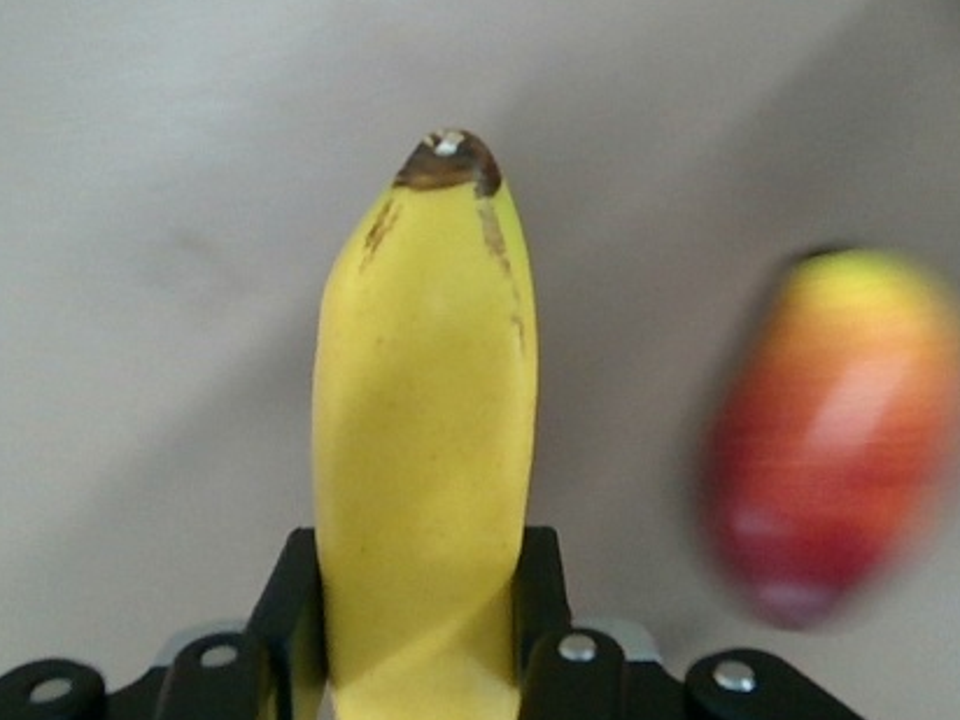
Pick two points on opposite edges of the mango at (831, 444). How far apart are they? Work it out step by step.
Actual size ≈ 13.0 cm
Opposite edges: (753, 610), (916, 267)
Apparent size = √((916 - 753)² + (610 - 267)²) = 380 px
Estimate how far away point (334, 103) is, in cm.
27.9
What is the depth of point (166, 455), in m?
0.297
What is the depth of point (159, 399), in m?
0.292
